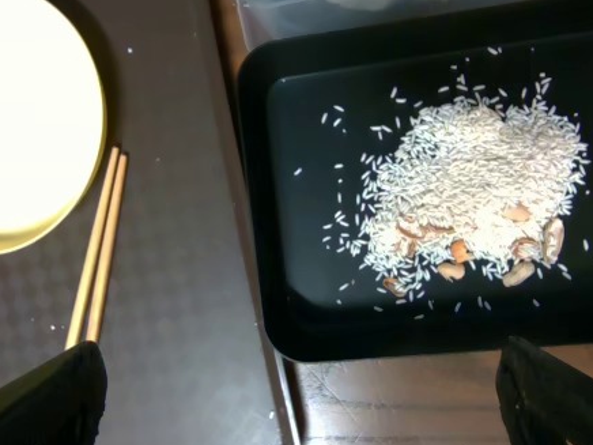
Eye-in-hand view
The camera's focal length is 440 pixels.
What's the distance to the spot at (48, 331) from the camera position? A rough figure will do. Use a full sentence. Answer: The spot at (48, 331) has a depth from the camera of 32 cm.
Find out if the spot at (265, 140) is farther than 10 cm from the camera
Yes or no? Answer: yes
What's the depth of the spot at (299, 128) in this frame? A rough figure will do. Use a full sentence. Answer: The spot at (299, 128) has a depth from the camera of 29 cm.
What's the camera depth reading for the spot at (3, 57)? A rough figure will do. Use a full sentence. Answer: As far as I can tell, the spot at (3, 57) is 31 cm from the camera.
